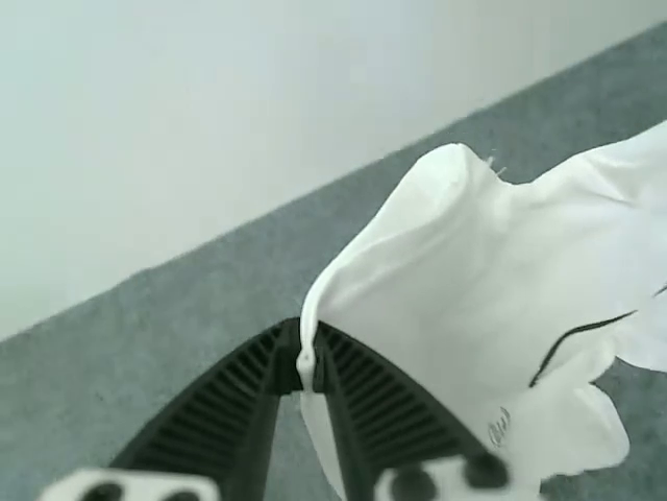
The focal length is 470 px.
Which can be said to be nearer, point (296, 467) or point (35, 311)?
point (296, 467)

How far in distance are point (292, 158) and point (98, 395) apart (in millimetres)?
305

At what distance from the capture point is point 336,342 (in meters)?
0.12

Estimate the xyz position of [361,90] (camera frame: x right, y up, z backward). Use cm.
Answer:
(3.0, 16.5, -48.2)

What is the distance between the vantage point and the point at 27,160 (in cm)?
40.7

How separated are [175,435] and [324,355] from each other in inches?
1.55

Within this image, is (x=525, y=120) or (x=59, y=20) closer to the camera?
(x=59, y=20)

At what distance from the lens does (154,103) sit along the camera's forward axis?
1.361 feet

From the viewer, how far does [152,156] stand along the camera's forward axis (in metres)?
0.45

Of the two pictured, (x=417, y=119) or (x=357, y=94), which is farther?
(x=417, y=119)

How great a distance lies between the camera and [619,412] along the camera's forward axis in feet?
1.16

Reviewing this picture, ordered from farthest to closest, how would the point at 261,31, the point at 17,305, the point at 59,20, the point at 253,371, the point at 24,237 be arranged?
the point at 17,305 → the point at 24,237 → the point at 261,31 → the point at 59,20 → the point at 253,371

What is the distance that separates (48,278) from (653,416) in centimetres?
56.2

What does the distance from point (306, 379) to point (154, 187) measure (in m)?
0.40

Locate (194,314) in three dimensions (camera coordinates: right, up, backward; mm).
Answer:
(-142, -65, -487)

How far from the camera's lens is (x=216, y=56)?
0.41 meters

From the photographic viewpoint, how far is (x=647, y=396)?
35.4 cm

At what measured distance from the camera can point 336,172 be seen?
54.2 centimetres

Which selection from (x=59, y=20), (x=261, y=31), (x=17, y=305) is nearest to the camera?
(x=59, y=20)

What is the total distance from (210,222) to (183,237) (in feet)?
0.11

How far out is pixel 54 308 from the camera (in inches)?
20.60

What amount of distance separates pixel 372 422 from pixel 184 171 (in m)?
0.42

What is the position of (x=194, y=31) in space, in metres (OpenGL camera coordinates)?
(-0.112, 0.179, -0.386)
